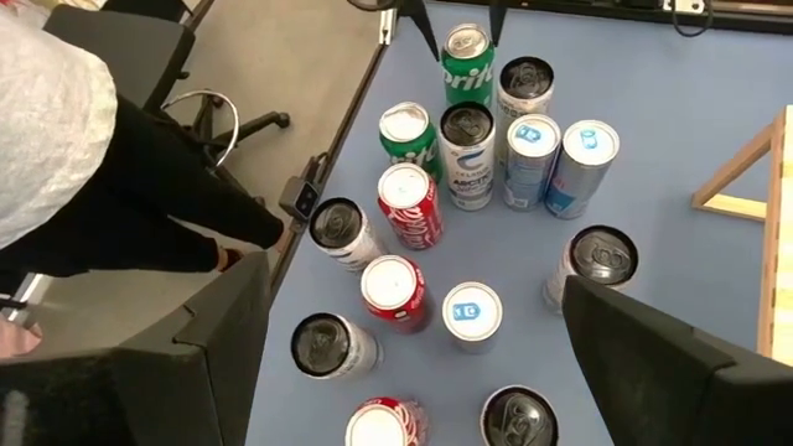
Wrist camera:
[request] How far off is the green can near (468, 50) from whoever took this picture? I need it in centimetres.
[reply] 48.2
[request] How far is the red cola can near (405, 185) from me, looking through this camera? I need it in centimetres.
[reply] 43.0
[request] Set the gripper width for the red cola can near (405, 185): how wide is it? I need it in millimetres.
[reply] 60
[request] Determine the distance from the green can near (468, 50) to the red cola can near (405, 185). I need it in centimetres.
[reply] 19.2
